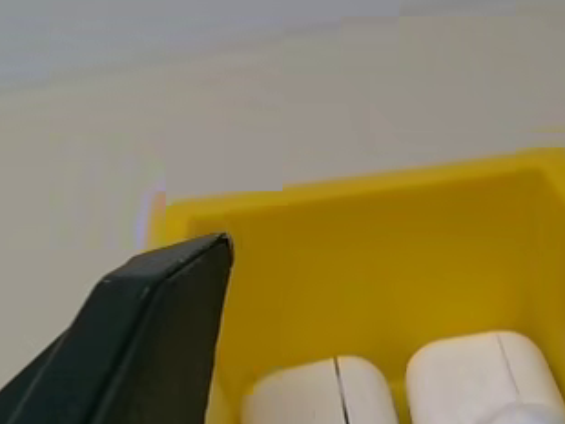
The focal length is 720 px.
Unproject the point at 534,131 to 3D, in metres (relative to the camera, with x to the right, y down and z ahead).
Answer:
(0.132, -0.042, 0.363)

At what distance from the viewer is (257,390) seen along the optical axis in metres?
0.214

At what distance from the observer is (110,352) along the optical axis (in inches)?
2.73

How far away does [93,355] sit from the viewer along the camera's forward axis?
69mm

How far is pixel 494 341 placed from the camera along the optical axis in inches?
8.30

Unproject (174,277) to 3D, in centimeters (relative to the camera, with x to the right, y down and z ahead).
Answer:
(-1.2, 0.7, 8.2)

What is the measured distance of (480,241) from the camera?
8.01 inches

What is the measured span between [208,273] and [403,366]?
143 mm

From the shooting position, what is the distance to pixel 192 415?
0.278ft

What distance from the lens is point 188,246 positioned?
0.096 meters

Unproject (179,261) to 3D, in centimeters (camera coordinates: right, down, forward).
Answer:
(-1.2, 0.6, 8.7)

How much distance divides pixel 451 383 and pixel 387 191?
59 millimetres

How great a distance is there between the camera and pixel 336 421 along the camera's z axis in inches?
7.89

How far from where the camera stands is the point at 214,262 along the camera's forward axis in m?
0.097
